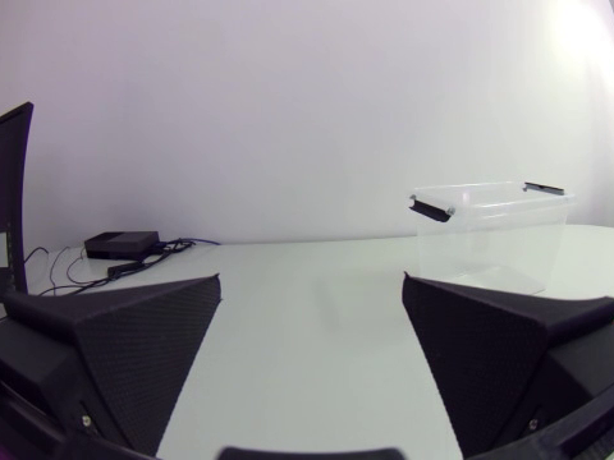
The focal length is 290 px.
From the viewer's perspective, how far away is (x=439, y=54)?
638 millimetres

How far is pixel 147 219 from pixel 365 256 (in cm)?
66.9

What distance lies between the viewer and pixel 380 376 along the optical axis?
30.1 cm

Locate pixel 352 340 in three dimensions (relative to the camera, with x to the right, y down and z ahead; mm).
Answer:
(62, 153, 376)

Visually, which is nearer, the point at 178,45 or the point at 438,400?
the point at 438,400

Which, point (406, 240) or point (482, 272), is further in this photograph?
point (406, 240)

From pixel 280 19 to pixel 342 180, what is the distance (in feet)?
1.598

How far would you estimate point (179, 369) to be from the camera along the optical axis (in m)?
0.073

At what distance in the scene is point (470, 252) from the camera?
337 mm

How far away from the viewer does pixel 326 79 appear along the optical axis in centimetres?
68.5

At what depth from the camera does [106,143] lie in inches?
30.05

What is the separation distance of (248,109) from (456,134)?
58.0cm

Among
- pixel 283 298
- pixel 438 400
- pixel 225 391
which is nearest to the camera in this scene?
pixel 438 400

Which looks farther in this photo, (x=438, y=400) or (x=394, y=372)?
(x=394, y=372)

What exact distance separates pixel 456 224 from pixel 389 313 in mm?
174

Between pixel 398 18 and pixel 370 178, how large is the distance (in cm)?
47.2

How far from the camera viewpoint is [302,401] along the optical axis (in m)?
0.274

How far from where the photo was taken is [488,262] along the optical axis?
35.1cm

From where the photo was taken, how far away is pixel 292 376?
0.316 meters

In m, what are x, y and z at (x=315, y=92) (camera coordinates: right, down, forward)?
(0.021, -0.359, 0.697)

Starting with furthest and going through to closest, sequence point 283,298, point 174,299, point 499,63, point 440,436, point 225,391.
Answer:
point 499,63
point 283,298
point 225,391
point 440,436
point 174,299

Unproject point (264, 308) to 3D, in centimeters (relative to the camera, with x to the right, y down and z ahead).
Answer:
(-7.2, 13.4, 47.6)

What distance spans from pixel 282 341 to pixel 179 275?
355mm
